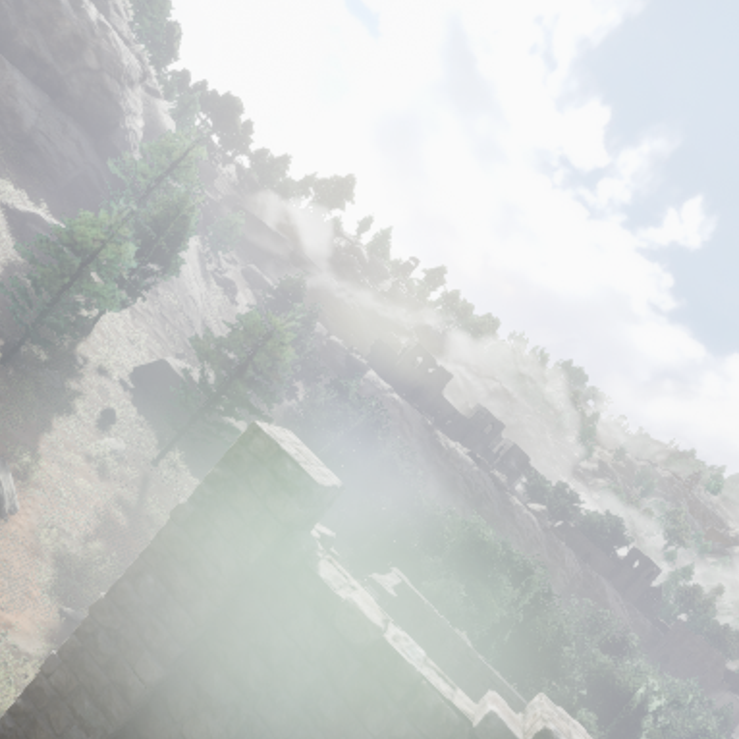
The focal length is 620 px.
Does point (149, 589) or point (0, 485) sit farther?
point (0, 485)

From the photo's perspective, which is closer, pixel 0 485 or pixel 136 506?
pixel 0 485

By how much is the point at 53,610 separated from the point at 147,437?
1583 cm

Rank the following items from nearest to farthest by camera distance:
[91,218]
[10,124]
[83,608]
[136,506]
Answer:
[83,608] < [91,218] < [136,506] < [10,124]

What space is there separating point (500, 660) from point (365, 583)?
78.2 feet

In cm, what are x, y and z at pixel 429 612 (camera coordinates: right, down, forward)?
(347, 1406, 3512)

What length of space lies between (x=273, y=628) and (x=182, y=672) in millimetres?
1388

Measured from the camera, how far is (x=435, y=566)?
42021 mm

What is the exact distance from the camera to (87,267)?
1110 inches

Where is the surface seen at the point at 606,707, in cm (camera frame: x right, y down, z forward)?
(2125, 3026, 5393)

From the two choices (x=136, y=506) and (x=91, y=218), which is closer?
(x=91, y=218)

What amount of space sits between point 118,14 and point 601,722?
278 ft

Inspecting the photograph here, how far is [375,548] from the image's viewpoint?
4365 centimetres

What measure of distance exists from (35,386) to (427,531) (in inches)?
1155

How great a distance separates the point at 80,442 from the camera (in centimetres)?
3063

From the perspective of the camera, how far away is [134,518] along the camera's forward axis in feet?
98.0

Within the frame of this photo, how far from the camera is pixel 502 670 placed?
160 ft

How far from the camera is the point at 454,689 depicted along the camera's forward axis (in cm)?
768

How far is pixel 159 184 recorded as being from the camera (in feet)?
165

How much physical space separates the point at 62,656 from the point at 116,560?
1924 cm

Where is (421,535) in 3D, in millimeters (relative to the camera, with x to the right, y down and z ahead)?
(4079, 12977, 47584)

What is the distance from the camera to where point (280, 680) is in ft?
25.4

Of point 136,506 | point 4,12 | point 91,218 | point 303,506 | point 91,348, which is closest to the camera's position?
point 303,506
